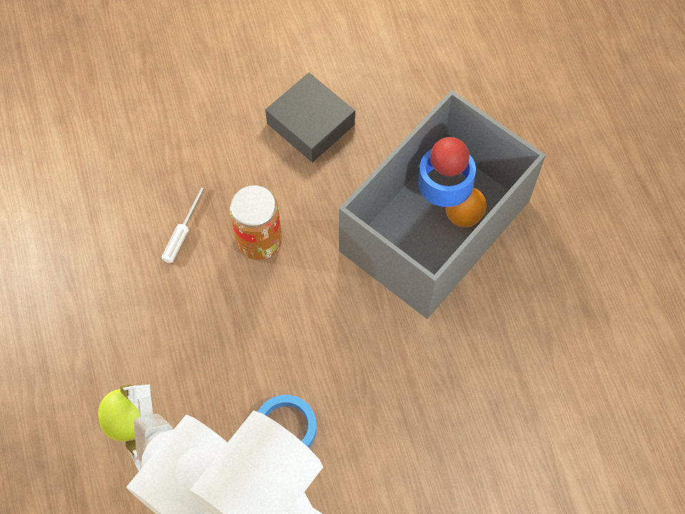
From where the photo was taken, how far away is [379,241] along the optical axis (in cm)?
170.4

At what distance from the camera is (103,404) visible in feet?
5.174

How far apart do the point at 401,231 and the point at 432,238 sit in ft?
0.184

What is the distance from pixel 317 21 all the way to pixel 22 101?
0.590 meters

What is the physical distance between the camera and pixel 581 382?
177.4 centimetres

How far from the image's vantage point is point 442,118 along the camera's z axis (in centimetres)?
185.3

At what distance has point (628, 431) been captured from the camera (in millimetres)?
1739

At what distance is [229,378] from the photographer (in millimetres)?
1776

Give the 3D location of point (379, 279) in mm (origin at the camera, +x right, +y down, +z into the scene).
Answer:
(64, 39, 1837)

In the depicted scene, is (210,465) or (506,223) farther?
(506,223)

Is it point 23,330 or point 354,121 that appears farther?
point 354,121

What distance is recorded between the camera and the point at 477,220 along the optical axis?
1.847 meters

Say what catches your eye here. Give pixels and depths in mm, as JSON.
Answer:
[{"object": "jar", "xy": [256, 222], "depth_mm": 1740}]

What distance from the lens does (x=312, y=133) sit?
6.277 ft

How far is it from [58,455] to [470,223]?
0.799 metres

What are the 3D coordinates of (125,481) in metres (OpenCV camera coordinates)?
(-0.352, 0.364, 1.705)

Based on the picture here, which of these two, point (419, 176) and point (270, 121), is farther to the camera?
point (270, 121)

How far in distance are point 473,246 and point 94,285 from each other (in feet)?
2.177
